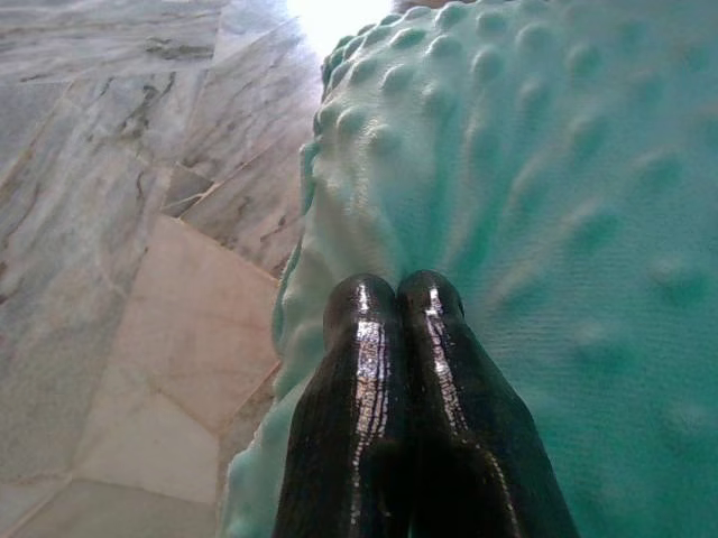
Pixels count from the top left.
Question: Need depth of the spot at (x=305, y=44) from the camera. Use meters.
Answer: Approx. 1.104 meters

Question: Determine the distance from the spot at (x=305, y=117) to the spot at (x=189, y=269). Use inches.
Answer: Approx. 16.2 inches

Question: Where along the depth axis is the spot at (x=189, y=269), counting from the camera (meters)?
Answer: Approx. 0.709 meters

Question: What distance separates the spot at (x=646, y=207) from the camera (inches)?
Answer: Approx. 4.3 inches

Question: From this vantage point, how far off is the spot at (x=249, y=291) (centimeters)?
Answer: Approx. 67.6 centimeters

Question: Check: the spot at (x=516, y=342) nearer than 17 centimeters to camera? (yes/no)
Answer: Yes

